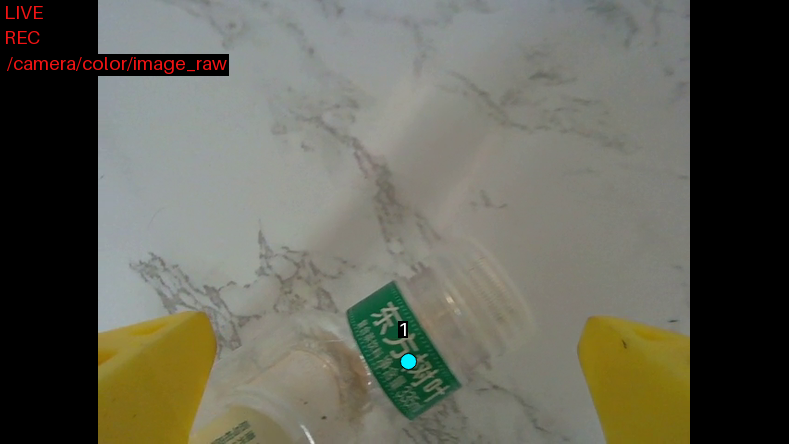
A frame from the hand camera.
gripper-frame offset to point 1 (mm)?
3 millimetres to the right, then 14 millimetres down, then 3 millimetres forward.
